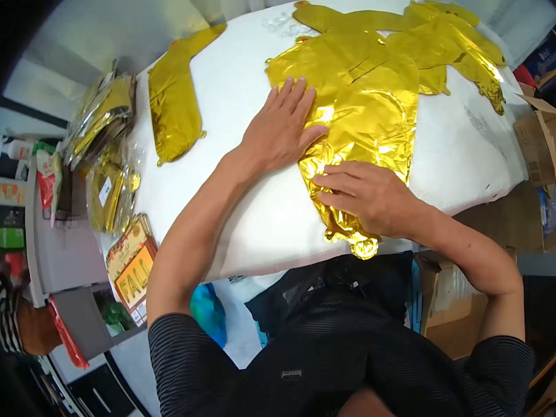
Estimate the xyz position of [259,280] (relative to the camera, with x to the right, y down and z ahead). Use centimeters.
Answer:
(-4.8, 17.9, 51.4)

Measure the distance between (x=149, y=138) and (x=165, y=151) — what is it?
3.02 inches

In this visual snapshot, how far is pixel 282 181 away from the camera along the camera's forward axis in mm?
327

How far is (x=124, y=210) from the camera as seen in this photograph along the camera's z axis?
0.381 metres

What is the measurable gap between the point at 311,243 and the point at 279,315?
0.262 m

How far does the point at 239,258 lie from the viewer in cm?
33.5

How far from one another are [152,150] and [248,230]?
28.4cm

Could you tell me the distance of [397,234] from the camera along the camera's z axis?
0.245 metres

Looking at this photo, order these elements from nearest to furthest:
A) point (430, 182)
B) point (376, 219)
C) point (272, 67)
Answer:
point (376, 219) < point (430, 182) < point (272, 67)

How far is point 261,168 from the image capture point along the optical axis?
0.962 feet

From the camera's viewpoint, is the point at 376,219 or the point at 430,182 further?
the point at 430,182

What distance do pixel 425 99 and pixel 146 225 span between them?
58.3cm

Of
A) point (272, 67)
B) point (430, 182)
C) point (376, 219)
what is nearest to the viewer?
point (376, 219)

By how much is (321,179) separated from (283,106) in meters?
0.137

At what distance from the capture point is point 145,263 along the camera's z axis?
0.364 metres

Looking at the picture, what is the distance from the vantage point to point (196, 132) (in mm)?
364

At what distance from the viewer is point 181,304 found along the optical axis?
25.2cm

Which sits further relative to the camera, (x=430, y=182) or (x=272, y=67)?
(x=272, y=67)

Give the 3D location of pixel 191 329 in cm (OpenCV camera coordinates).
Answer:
(-11.5, 14.9, 22.5)

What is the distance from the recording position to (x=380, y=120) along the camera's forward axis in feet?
0.994

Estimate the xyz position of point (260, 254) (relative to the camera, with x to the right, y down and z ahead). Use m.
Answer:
(-0.028, 0.071, 0.329)

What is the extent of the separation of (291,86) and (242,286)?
46.9 centimetres

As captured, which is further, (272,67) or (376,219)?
(272,67)
